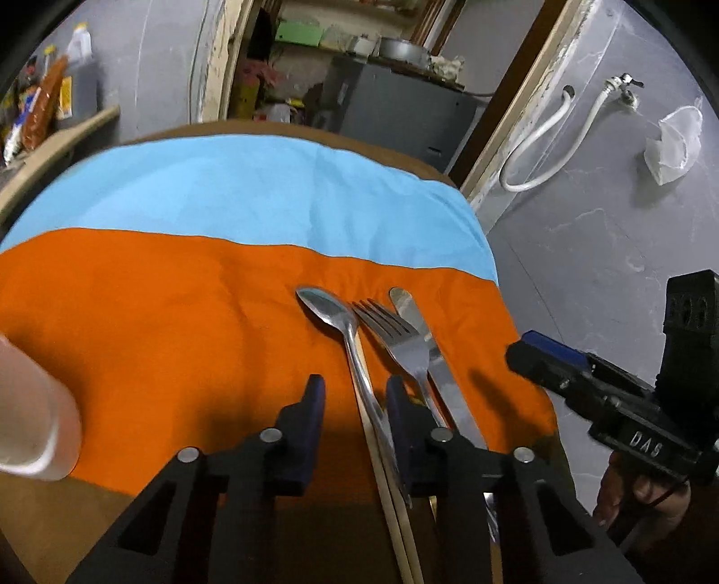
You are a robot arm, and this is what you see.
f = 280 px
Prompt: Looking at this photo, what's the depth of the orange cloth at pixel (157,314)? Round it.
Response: The depth is 12 cm.

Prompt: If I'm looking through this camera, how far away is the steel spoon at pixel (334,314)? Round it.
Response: It's roughly 15 cm from the lens.

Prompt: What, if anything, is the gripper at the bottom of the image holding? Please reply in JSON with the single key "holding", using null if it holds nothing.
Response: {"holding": null}

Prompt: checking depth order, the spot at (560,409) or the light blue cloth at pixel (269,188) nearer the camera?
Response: The light blue cloth at pixel (269,188) sits closer.

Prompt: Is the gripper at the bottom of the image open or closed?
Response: The gripper is open.

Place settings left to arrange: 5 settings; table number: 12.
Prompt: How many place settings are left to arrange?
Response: 5 settings

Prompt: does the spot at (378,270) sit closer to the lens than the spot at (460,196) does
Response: yes

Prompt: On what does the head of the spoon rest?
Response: On the orange cloth

